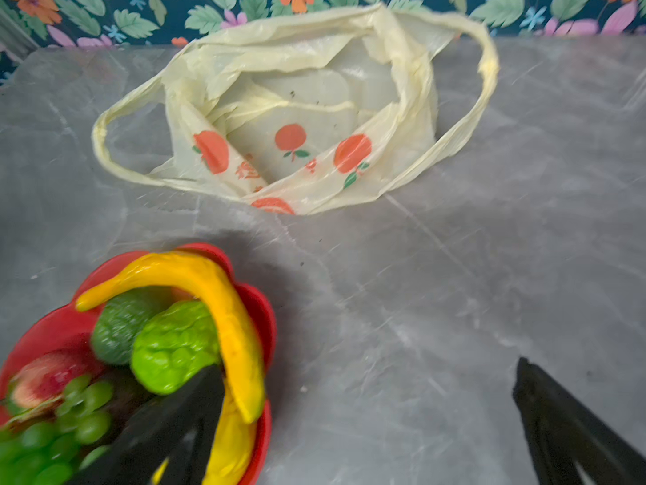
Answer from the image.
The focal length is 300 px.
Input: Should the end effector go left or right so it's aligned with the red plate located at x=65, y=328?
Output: left
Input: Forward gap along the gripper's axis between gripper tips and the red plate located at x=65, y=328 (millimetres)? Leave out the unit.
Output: 150
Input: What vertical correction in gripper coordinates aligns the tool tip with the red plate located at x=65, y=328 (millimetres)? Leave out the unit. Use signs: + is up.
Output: -137
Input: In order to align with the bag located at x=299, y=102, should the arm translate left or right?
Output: left
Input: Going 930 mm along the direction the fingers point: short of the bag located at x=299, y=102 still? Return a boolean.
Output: False
